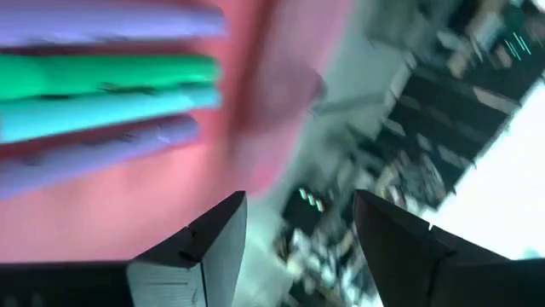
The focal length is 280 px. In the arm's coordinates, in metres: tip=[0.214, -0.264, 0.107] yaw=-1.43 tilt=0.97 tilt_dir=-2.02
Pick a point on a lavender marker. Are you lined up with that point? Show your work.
Lavender marker: pixel (32, 171)
Going straight down, the gripper lands at: (154, 99)
Gap right in the image: about -0.064 m
Gap up in the image: about -0.003 m
Image right, in the arm's axes = (cos(yaw), sin(yaw)) = (cos(-1.43), sin(-1.43)) = (0.140, -0.990)
Image up, in the arm's axes = (-sin(yaw), cos(yaw)) = (0.990, 0.140)
Move = gap right * image right + gap up * image up = -0.064 * (0.140, -0.990) + (-0.003) * (0.990, 0.140) = (-0.012, 0.063) m
Target = tip + move = (0.214, -0.264) + (-0.012, 0.063) = (0.202, -0.201) m
Distance to move = sqrt((-0.012)^2 + 0.063^2) = 0.064 m
Lined up (within 0.02 m)? 0.064 >= 0.02, so no
